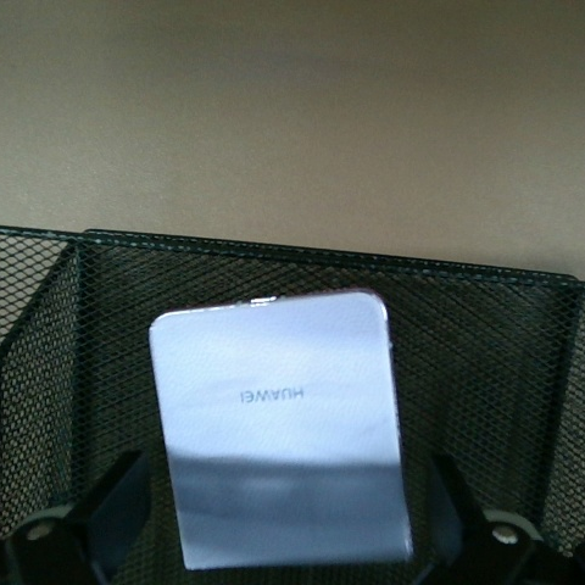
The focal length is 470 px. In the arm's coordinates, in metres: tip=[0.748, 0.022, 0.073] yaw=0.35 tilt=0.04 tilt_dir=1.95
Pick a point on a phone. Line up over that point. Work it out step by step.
Phone: at (278, 427)
Where the gripper would land: (292, 466)
Gap right in the image ≈ -0.003 m
Gap up in the image ≈ 0.022 m
Image right, in the arm's axes = (cos(yaw), sin(yaw)) = (cos(0.35), sin(0.35)) = (0.939, 0.343)
Image up, in the arm's axes = (-sin(yaw), cos(yaw)) = (-0.343, 0.939)
Move = gap right × image right + gap up × image up = -0.003 × (0.939, 0.343) + 0.022 × (-0.343, 0.939) = (-0.010, 0.020) m
Goal = tip + move = (0.748, 0.022) + (-0.010, 0.020) = (0.738, 0.042) m
Distance to move = √((-0.010)² + 0.020²) = 0.022 m
Lined up before moving (within 0.02 m)? 0.022 ≥ 0.02, so no
